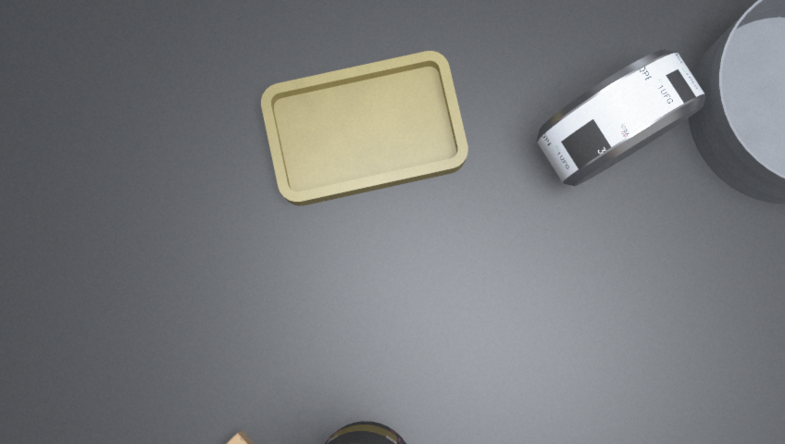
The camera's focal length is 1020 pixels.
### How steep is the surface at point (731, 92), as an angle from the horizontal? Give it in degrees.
approx. 0°

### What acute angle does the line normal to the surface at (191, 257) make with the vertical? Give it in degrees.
approx. 0°

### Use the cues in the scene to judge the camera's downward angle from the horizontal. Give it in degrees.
approx. 83°

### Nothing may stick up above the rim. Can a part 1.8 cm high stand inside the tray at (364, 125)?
no

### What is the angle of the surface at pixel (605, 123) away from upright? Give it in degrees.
approx. 66°

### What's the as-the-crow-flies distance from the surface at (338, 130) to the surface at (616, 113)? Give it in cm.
approx. 16.1 cm

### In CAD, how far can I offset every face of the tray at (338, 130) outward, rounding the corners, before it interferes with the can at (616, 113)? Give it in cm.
approx. 3.9 cm

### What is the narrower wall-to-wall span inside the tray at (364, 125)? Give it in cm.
approx. 5.7 cm

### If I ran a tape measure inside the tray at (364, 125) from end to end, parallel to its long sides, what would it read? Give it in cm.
approx. 9.5 cm

